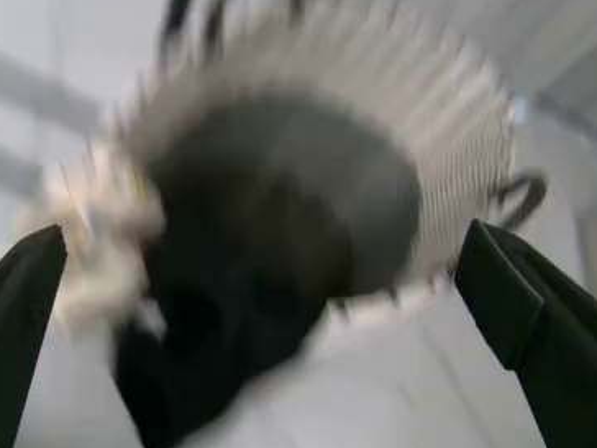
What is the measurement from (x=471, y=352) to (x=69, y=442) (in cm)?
74.3

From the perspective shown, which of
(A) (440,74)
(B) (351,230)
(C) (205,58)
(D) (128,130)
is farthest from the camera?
(B) (351,230)

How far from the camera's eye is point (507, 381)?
1.064 meters

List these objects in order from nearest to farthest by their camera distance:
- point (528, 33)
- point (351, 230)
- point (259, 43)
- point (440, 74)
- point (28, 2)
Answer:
point (259, 43) < point (440, 74) < point (351, 230) < point (28, 2) < point (528, 33)

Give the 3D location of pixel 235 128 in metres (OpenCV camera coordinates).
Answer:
(-0.088, -0.128, 0.721)

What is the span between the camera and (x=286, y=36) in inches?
23.69

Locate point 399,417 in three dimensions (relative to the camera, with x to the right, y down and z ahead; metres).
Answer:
(0.167, 0.328, 0.913)

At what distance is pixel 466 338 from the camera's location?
3.497 ft

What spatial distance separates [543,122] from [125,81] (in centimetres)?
113.3

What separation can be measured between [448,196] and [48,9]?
836 millimetres

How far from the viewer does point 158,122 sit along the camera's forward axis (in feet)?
1.629

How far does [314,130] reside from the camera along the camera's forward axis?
0.756m

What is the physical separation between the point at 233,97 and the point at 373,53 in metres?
0.174

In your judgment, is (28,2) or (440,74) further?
(28,2)

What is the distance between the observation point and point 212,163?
768mm

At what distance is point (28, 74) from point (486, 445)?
1047 millimetres

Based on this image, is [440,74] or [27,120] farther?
[27,120]

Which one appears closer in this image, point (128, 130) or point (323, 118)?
point (128, 130)

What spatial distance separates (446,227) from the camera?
23.98 inches

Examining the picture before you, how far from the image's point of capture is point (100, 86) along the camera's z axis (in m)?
0.962

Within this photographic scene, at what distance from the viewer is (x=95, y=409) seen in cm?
69.4

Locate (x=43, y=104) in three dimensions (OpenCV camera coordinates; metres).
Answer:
(-0.447, -0.212, 0.888)

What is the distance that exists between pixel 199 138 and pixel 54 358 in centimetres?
36.9
